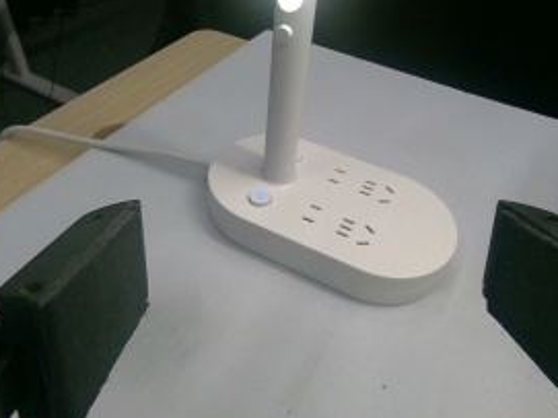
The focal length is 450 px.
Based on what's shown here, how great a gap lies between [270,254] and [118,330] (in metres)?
0.216

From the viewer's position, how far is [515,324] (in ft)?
0.293

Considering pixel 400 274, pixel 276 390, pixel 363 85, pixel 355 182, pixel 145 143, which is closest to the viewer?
pixel 276 390

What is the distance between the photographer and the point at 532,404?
0.816ft

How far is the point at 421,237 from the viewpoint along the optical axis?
28.9cm

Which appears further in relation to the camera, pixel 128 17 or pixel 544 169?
pixel 128 17

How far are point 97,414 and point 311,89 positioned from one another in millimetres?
349

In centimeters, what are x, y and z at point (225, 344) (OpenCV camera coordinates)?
(-3.1, 7.9, 26.1)

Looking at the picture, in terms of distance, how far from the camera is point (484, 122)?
440mm

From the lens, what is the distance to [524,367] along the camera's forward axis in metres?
0.264

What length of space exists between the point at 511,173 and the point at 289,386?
0.896 feet

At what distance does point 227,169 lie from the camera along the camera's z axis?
1.057ft

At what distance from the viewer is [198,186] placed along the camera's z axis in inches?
13.83

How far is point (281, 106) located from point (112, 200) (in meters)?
0.153

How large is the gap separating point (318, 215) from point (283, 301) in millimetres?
60

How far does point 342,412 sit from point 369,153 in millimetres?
226

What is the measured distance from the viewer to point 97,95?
470 millimetres

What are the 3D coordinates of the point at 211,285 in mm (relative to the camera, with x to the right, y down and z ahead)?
(-44, 49, 289)

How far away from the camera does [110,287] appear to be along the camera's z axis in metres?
0.081

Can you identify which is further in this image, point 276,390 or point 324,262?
point 324,262

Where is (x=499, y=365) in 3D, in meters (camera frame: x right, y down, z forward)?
(0.129, 0.092, 0.264)

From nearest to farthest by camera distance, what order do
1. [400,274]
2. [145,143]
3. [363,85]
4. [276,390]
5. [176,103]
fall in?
1. [276,390]
2. [400,274]
3. [145,143]
4. [176,103]
5. [363,85]
